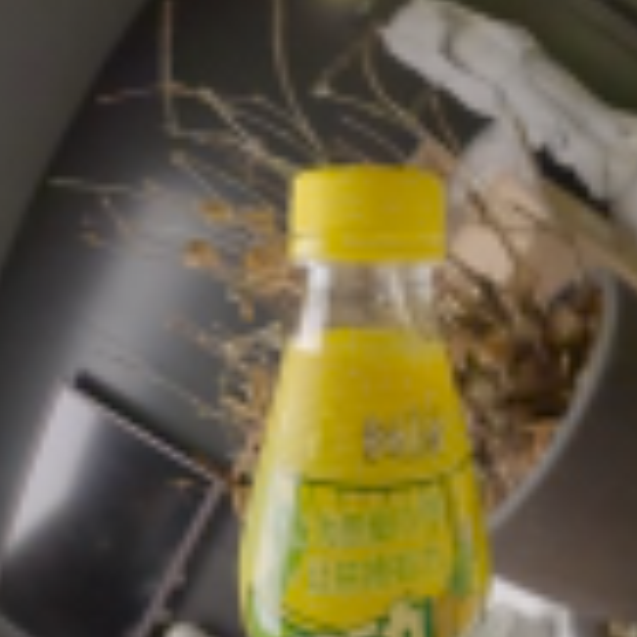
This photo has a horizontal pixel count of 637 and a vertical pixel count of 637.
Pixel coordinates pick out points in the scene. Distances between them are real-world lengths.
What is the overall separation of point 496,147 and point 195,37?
93.72 inches

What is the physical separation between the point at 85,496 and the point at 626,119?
2790 mm

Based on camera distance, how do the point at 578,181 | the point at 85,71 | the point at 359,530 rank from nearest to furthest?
the point at 359,530, the point at 578,181, the point at 85,71

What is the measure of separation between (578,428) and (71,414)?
8.604 feet

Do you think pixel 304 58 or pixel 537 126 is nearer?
pixel 537 126

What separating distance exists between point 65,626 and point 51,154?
2.383 meters

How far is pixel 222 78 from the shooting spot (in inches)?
100.46

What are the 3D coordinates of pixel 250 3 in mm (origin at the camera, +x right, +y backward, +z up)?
(-342, -2538, 1511)

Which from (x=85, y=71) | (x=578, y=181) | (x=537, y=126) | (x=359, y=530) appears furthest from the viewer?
(x=85, y=71)

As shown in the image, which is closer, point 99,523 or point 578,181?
point 578,181

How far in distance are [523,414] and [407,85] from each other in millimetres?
2464

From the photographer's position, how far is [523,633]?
0.491 metres

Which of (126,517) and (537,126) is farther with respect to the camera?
(126,517)

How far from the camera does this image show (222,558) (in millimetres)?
2602

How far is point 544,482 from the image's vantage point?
0.953ft

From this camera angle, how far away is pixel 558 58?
2527 millimetres

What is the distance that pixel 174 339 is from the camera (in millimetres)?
2550

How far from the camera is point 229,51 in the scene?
2546mm

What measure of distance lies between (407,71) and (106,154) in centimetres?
138.5

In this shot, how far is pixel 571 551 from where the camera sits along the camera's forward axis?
300 mm

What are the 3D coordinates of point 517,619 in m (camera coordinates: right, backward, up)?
(0.192, -0.503, -0.286)

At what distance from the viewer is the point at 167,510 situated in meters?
2.536

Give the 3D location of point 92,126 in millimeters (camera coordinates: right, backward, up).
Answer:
(-1052, -2567, 932)
